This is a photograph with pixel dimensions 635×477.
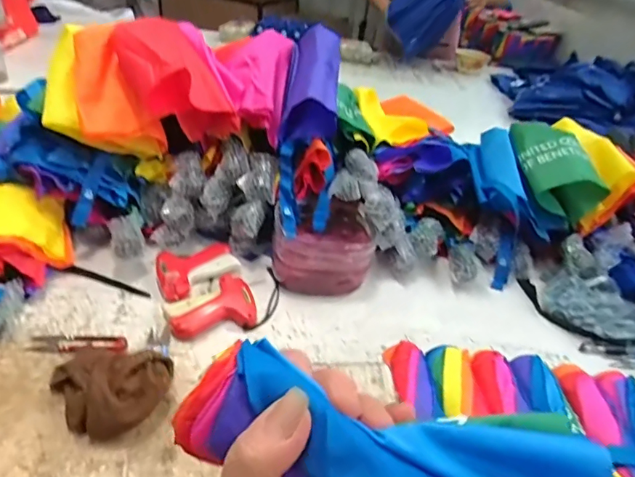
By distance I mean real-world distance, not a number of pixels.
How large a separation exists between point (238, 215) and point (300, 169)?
130 millimetres

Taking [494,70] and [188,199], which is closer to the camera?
[188,199]

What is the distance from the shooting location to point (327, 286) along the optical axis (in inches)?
28.74

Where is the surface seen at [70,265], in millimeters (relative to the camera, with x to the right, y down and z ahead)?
(-371, 40, 710)

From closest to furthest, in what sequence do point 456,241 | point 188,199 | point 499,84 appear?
point 188,199 → point 456,241 → point 499,84

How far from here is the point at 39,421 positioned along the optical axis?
51.4cm

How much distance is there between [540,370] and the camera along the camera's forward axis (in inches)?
23.67

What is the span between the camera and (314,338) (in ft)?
2.181

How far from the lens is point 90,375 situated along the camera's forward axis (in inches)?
20.28

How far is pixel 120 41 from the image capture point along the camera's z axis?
2.294 ft

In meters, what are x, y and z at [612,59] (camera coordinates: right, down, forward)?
(1.258, -0.765, 2.019)

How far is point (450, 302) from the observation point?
0.762m

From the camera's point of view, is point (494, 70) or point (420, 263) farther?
point (494, 70)

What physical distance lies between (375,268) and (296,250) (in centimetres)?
16.5

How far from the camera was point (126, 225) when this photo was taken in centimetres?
72.2

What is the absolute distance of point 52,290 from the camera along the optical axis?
683 mm

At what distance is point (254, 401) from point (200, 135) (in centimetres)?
63.8

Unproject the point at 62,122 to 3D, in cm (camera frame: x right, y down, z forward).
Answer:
(-35.5, -16.1, 65.7)

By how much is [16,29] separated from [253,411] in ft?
6.715

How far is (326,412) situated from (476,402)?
1.347 feet

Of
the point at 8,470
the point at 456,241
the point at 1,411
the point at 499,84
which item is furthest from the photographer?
the point at 499,84

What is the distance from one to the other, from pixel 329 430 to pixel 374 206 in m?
0.553

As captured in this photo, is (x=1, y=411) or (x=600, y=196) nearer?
(x=1, y=411)
